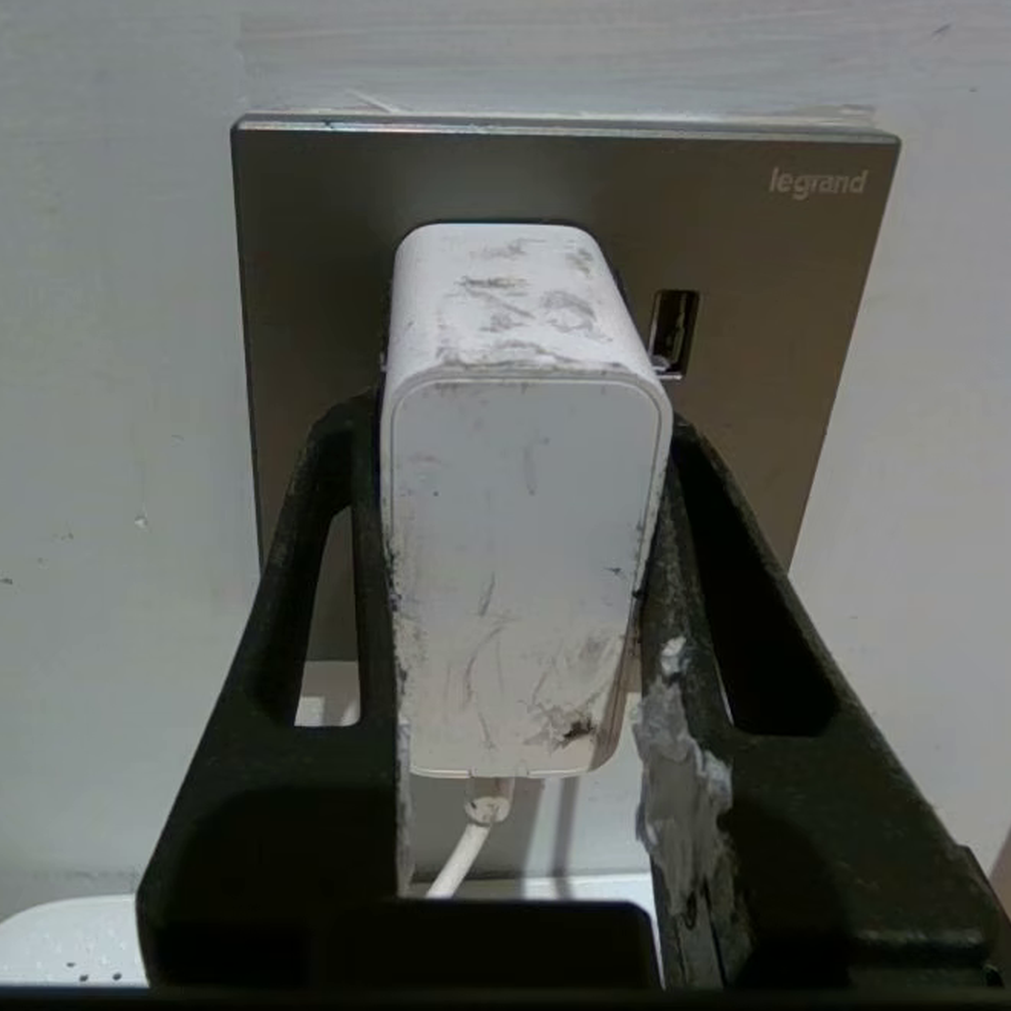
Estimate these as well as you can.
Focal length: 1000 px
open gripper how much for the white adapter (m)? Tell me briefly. Probably around 0.030 m.
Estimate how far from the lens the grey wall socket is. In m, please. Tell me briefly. Roughly 0.142 m.
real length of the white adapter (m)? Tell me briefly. Looks like 0.070 m.
